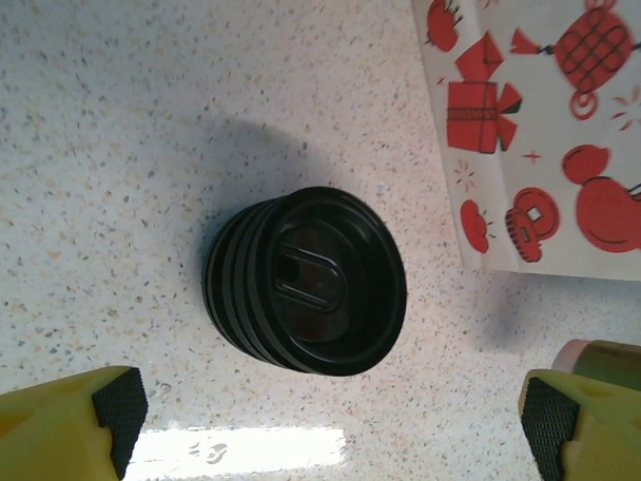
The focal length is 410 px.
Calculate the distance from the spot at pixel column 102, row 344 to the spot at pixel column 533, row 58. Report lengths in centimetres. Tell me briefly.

Looks like 28.4 centimetres.

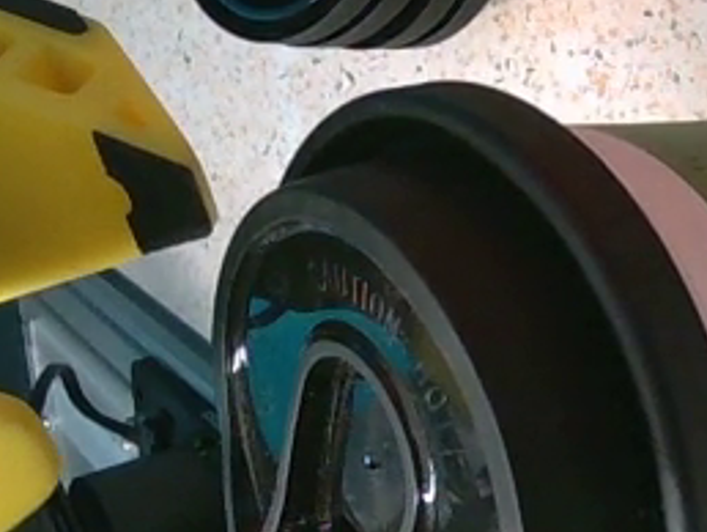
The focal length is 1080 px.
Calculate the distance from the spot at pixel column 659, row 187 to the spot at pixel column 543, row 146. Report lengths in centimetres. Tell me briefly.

Looks like 1.5 centimetres.

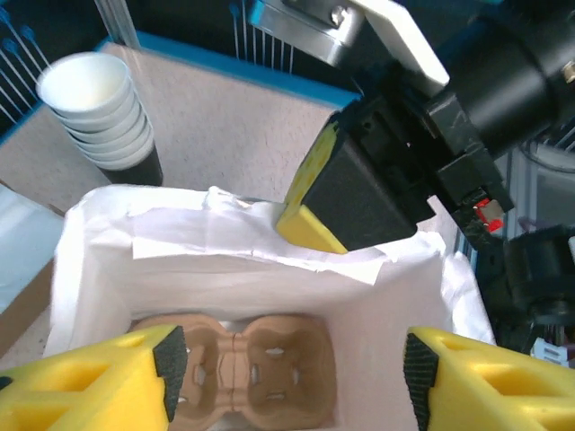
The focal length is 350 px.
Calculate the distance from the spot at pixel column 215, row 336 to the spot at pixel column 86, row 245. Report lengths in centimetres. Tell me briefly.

Looks like 17.7 centimetres.

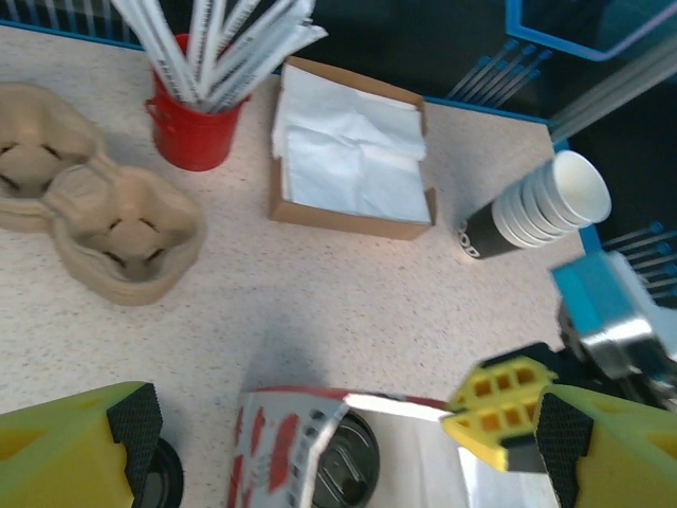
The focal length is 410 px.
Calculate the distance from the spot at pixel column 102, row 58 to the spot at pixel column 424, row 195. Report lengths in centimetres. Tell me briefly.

Looks like 43.2 centimetres.

